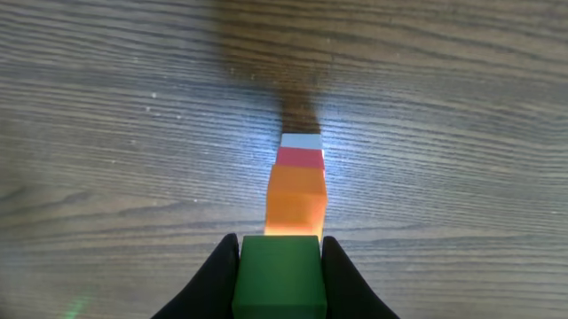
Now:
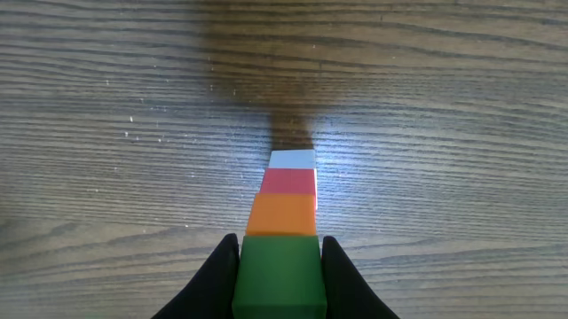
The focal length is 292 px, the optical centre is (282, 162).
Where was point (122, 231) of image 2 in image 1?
[133, 203]
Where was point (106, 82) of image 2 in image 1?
[135, 59]
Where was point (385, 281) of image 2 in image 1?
[375, 262]
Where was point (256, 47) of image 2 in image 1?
[276, 37]
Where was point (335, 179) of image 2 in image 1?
[337, 163]
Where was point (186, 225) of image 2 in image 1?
[195, 200]
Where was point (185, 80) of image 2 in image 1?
[209, 62]
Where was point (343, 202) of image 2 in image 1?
[343, 185]
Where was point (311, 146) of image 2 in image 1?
[319, 131]
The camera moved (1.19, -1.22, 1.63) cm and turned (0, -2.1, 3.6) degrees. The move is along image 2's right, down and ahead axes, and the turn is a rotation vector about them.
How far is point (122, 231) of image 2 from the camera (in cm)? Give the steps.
Same point in image 1: (133, 203)
Lens distortion: small
Without the rotation = (133, 203) rotated by (0, 2.1, -3.6) degrees = (149, 211)
Shift in x = 149 - 122 = 27 px
Pixels from centre = 149 - 282 = -133 px
Depth = (focal length · move right - pixels from centre · move ahead) / shift = (292 · 1.19 - (-133) · 1.63) / 27 = (347.48 - (-216.79)) / 27 = 564.27 / 27 = 20.9 cm
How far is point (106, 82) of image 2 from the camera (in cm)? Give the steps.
Same point in image 1: (135, 59)
Lens distortion: small
Without the rotation = (135, 59) rotated by (0, 2.1, -3.6) degrees = (142, 70)
Shift in x = 142 - 106 = 36 px
Pixels from centre = 142 - 282 = -140 px
Depth = (focal length · move right - pixels from centre · move ahead) / shift = (292 · 1.19 - (-140) · 1.63) / 36 = (347.48 - (-228.2)) / 36 = 575.68 / 36 = 16.0 cm
